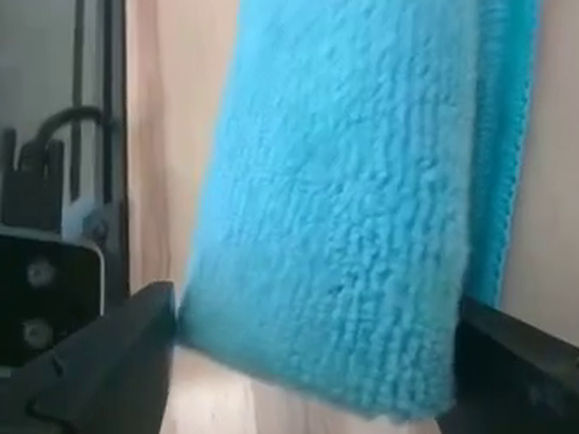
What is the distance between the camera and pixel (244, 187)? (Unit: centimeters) 9.7 centimeters or so.
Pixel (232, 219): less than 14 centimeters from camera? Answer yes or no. Yes.
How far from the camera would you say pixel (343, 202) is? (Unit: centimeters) I'd estimate 9.1 centimeters.
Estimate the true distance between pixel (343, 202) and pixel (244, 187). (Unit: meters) The distance is about 0.017 meters.
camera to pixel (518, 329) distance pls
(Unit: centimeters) The camera is 8.6 centimeters from pixel (518, 329).
